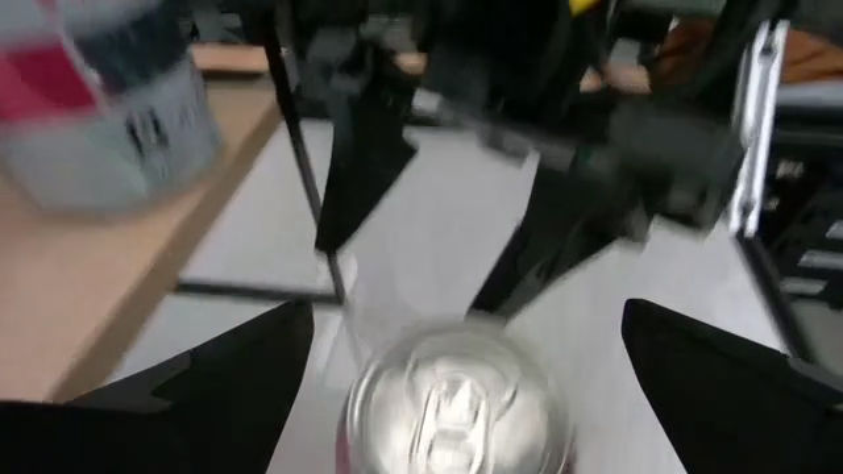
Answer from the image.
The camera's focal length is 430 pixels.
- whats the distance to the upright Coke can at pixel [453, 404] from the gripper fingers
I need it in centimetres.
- Roughly 3.5cm
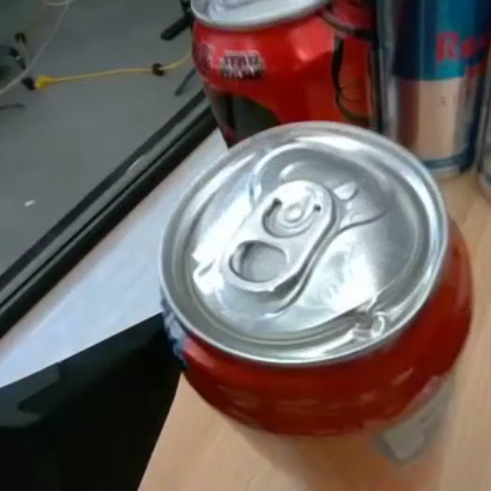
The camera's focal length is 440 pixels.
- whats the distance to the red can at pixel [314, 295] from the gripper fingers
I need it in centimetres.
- Roughly 3.9cm
